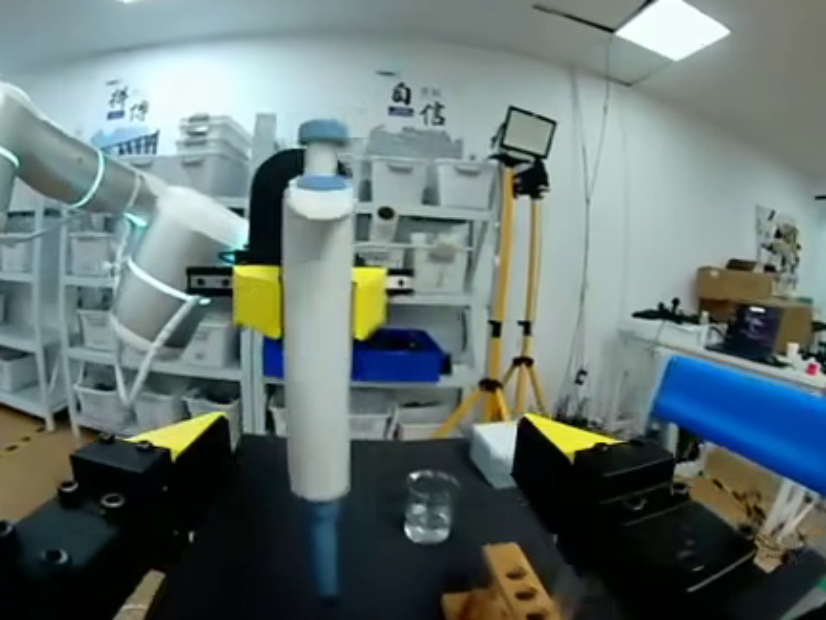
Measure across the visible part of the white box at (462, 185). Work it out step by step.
True span ≈ 26.8 cm
Endpoints: (437, 185), (491, 185)
Span in pixels = 491 − 437 = 54 px
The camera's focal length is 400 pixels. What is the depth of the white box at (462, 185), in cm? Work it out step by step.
Depth = focal length × true span ÷ span in pixels = 400 × 26.8 ÷ 54 = 198.5 cm
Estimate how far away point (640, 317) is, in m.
2.086
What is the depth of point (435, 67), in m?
2.383
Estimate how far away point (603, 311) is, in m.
2.519
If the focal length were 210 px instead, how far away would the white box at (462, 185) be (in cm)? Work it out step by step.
Depth = focal length × true span ÷ span in pixels = 210 × 26.8 ÷ 54 = 104.2 cm
